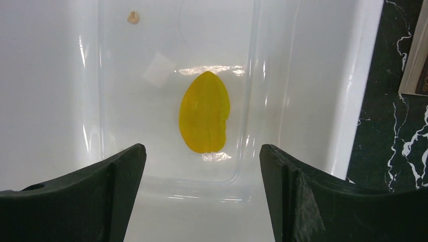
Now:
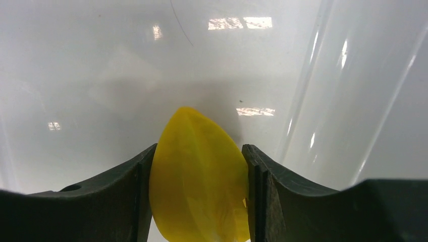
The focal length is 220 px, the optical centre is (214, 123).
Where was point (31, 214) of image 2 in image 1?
on the gripper
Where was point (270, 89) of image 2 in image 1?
[235, 55]
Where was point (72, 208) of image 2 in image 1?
on the gripper
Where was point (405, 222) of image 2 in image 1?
on the gripper
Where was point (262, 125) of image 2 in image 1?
[234, 76]
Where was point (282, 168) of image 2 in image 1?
on the gripper
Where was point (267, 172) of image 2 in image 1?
on the gripper
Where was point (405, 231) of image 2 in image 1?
on the gripper
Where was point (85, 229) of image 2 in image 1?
on the gripper
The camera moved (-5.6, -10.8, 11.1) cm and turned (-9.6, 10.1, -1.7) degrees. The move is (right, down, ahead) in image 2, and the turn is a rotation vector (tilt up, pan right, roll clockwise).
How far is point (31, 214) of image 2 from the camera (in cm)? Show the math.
In image 1: it moves with the camera, so can't triangulate
Depth by eye: about 4.3 cm
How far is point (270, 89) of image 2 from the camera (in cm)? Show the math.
In image 1: (235, 55)
Lens distortion: small
With the camera's turn undone = (235, 55) rotated by (9.6, -10.1, 1.7) degrees = (199, 12)
Disparity in y = 12 - 89 = -77 px
Pixels from centre = 12 - 123 = -111 px
Depth = (focal length * move down - pixels from centre * move ahead) / disparity = (220 * (-10.8) - (-111) * 11.1) / (-77) = (-2376 - (-1232.1)) / (-77) = -1143.9 / (-77) = 14.9 cm
